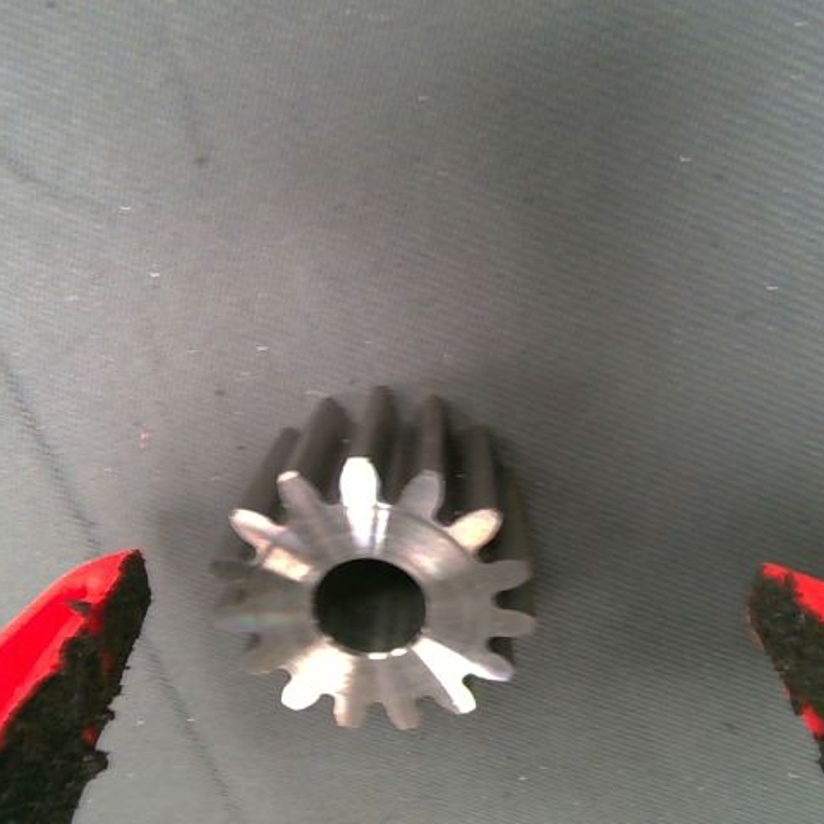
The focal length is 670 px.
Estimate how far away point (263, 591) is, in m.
0.08
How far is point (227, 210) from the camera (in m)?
0.09
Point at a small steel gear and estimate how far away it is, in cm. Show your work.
Position in the image: (385, 601)
Opposite edges: (217, 570), (525, 549)
Apparent size = √((525 − 217)² + (570 − 549)²) = 309 px
Physical size ≈ 3.7 cm
Depth = focal length × physical size ÷ apparent size = 670 × 3.7 ÷ 309 = 8.0 cm
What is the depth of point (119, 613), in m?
0.09
